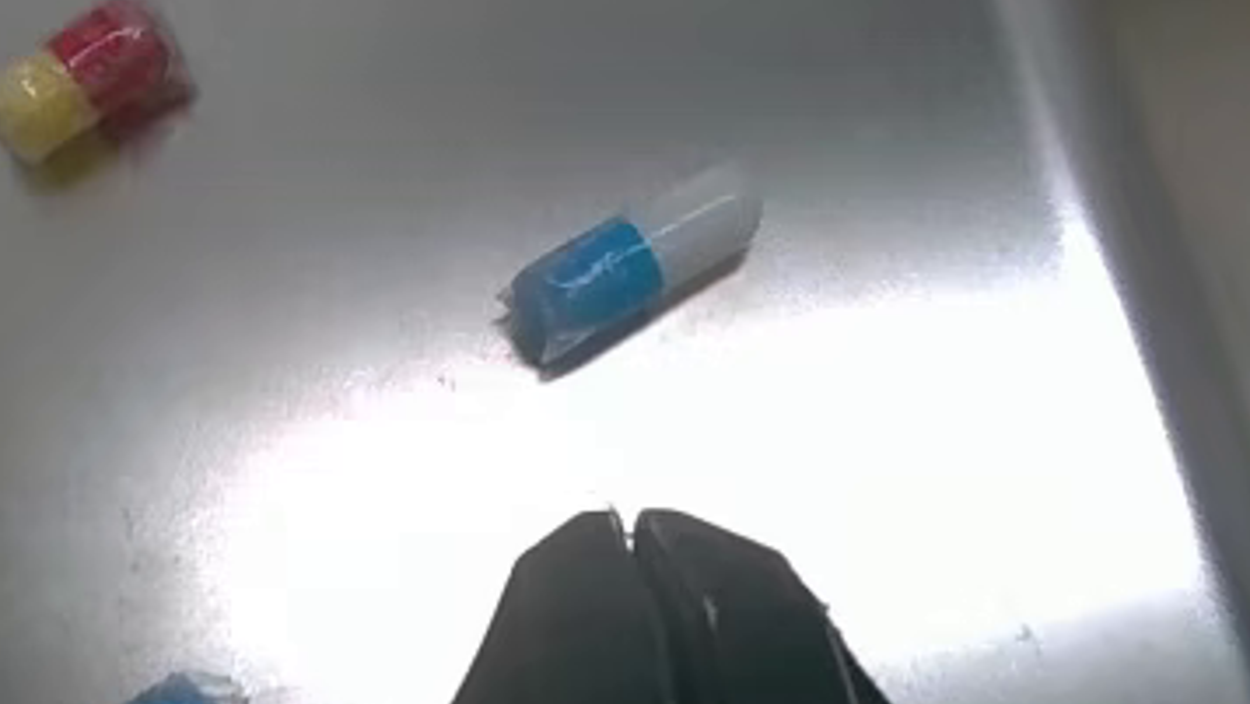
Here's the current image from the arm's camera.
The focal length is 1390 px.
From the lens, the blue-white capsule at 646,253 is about 4.3 in away.
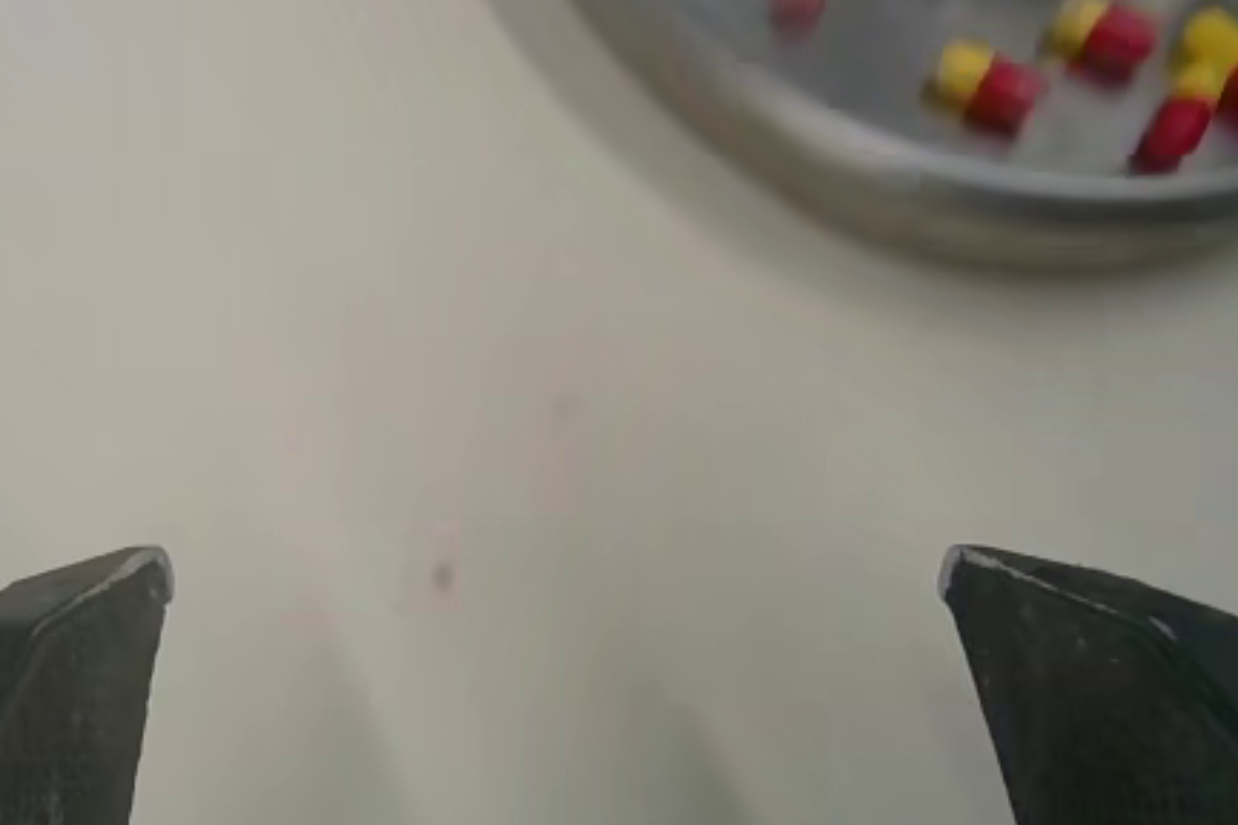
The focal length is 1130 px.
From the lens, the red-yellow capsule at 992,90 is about 6.9 in away.
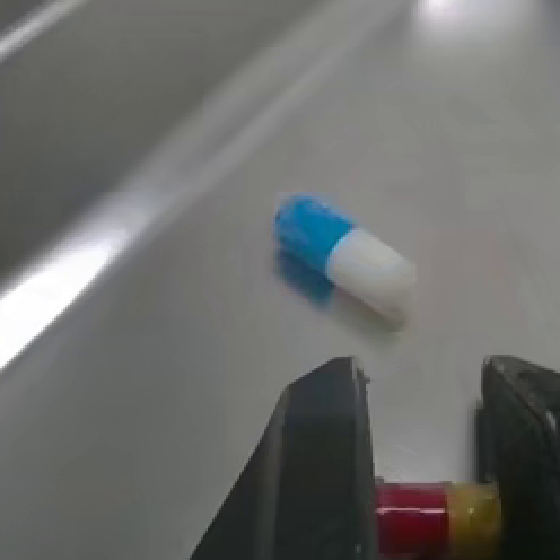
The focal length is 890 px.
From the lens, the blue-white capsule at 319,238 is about 4.4 in away.
